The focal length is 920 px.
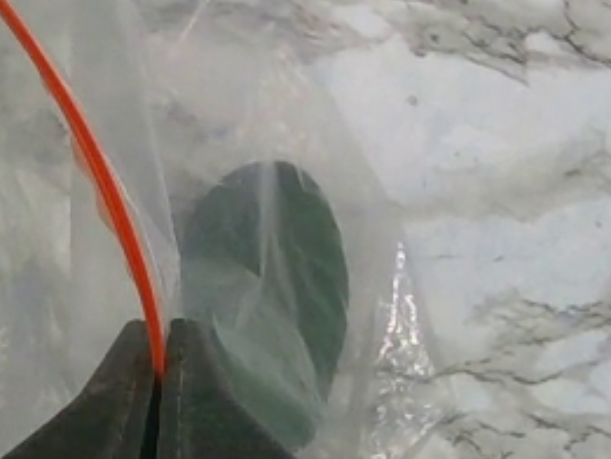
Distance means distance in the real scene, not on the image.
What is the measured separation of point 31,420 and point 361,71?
0.621 feet

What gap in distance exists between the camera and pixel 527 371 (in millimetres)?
356

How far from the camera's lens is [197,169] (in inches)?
14.32

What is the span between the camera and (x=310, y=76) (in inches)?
14.84

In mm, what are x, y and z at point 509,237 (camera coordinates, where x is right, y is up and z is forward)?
(78, -3, 368)

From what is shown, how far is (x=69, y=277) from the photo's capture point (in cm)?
35.2

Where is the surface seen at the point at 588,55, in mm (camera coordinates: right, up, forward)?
(115, 71, 389)

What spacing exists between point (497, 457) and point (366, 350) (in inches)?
2.41

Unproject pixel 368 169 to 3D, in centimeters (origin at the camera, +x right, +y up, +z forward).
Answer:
(2.4, 2.4, 36.9)

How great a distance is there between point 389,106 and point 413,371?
10.6 centimetres

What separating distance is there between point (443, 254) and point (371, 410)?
0.067 meters

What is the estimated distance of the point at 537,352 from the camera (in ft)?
1.174

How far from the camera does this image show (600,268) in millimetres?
368

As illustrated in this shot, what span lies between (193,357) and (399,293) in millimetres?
241

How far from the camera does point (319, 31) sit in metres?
0.382

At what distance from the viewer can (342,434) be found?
34.4cm

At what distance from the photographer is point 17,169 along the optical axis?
1.177 feet

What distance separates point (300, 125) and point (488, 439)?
0.458 ft
